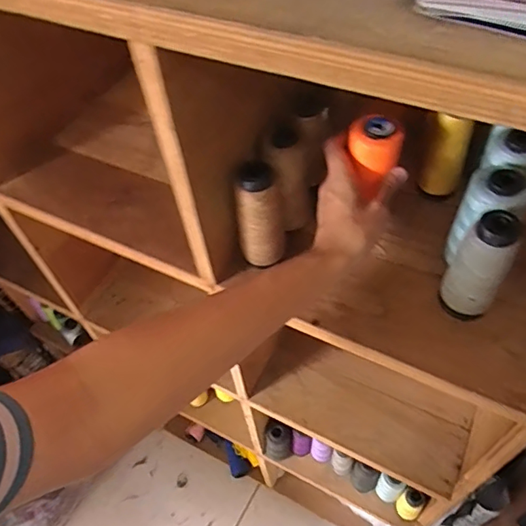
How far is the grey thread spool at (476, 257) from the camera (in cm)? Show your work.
Edge pixels: (508, 212), (453, 314)
Real size ≈ 10.3 cm
Size in the image = √((508 − 453)² + (314 − 212)²) = 116 px
Focal length ≈ 480 px
Depth = focal length × real size ÷ size in the image = 480 × 10.3 ÷ 116 = 42.6 cm
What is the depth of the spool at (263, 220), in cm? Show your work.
Edge pixels: (253, 161), (266, 267)
Real size ≈ 10.7 cm
Size in the image = √((266 − 253)² + (267 − 161)²) = 107 px
Depth = focal length × real size ÷ size in the image = 480 × 10.7 ÷ 107 = 48.0 cm
